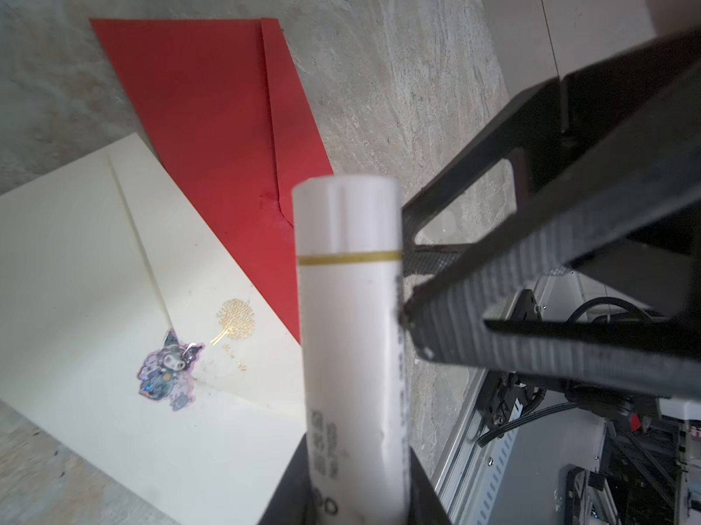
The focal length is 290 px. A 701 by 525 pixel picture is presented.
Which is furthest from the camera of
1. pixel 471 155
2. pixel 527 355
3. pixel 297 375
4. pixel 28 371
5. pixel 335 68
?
pixel 335 68

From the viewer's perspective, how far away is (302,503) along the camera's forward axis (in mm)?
64

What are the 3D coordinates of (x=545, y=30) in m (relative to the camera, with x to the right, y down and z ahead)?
(0.280, -0.310, 0.442)

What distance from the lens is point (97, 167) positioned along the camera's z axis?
14.4 centimetres

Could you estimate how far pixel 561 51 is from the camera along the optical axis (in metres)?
0.45

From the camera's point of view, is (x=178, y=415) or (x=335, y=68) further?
(x=335, y=68)

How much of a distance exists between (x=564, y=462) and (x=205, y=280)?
27.39 inches

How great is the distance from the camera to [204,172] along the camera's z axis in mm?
175

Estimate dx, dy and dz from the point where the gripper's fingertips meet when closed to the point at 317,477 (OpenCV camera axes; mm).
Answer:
(-6, -12, -30)

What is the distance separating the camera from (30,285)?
0.418 ft

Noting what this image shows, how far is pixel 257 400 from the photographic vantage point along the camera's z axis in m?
0.18

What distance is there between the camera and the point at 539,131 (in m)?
0.10

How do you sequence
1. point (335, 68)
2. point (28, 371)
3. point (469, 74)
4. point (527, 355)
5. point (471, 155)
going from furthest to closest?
point (469, 74) → point (335, 68) → point (28, 371) → point (471, 155) → point (527, 355)

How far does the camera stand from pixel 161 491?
15.1 centimetres

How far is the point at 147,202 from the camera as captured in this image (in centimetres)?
15.6

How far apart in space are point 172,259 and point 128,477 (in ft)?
0.35

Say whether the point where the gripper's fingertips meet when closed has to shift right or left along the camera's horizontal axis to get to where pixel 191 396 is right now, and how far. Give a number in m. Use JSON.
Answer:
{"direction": "left", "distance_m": 0.089}

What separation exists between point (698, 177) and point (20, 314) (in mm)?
215

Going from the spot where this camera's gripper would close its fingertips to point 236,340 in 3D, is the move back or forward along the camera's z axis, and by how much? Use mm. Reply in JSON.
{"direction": "forward", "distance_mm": 87}

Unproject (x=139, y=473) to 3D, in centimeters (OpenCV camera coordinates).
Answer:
(-10.9, 10.2, 14.6)

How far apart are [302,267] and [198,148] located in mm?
150

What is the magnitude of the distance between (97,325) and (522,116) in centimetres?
19.9

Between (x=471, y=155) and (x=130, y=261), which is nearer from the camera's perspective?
(x=471, y=155)

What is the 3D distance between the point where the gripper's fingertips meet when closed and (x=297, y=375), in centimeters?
11.7

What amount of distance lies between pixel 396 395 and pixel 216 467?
165mm

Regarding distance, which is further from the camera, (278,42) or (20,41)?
(278,42)

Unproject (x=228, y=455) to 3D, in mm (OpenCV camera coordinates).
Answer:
(-74, 110, 173)
